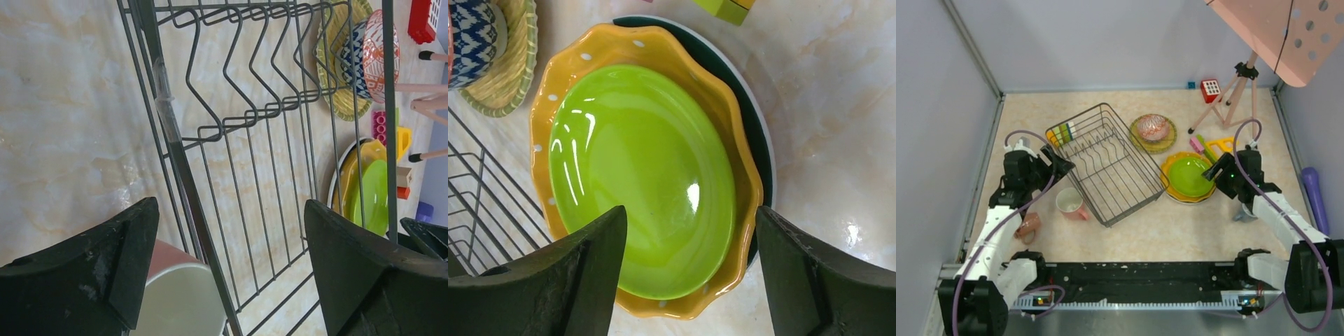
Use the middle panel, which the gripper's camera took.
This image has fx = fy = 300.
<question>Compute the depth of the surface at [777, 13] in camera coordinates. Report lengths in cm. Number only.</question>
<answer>16</answer>
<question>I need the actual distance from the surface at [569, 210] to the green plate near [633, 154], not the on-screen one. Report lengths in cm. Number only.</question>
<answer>8</answer>
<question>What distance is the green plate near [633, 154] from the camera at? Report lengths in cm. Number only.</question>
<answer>20</answer>
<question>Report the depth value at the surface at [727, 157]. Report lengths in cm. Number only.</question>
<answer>15</answer>
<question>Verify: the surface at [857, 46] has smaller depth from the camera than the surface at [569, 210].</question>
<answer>yes</answer>
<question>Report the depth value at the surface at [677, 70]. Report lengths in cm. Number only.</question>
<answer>17</answer>
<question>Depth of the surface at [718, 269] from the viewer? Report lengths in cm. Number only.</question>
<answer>17</answer>
